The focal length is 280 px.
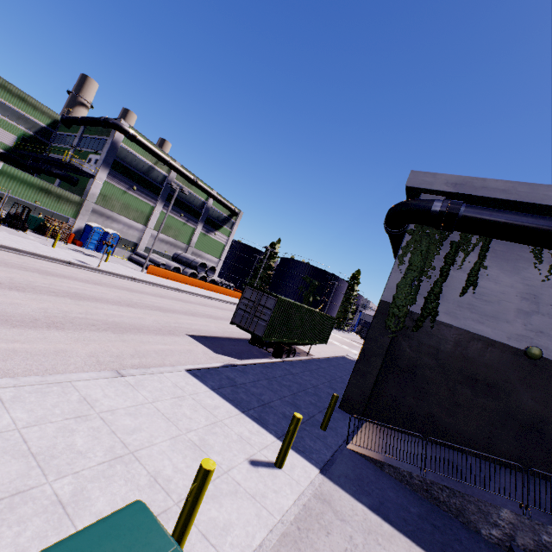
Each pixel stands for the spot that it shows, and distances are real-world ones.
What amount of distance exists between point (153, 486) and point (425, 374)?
10259 mm

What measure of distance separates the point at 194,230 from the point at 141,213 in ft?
30.6

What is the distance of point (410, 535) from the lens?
18.7 ft

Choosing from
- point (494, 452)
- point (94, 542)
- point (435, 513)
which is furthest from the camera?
point (494, 452)

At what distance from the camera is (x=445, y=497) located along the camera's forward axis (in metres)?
7.18

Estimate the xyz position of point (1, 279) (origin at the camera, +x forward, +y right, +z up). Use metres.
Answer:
(11.45, -11.39, -0.13)

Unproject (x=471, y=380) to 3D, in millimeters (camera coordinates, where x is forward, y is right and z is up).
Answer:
(10234, 7244, -3886)

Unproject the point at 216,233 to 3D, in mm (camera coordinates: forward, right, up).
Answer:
(48406, -10513, 7488)

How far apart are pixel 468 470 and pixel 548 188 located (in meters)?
9.84

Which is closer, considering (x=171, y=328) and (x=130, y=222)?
(x=171, y=328)

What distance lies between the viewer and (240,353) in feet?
48.8

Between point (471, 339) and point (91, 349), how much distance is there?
43.7 ft

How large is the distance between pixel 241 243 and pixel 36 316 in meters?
66.3

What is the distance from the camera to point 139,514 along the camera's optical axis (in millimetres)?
2705

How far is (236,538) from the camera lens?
160 inches

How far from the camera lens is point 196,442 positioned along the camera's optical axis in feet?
19.0

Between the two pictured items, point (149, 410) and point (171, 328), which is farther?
point (171, 328)

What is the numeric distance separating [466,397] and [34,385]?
13.0 meters

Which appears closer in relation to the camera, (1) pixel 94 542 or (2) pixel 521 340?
(1) pixel 94 542

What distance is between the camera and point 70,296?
42.1 feet

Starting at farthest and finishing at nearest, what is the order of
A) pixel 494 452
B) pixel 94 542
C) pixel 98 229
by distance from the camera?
pixel 98 229 → pixel 494 452 → pixel 94 542

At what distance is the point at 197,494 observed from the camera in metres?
3.46

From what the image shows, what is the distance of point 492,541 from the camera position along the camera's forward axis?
6.61m
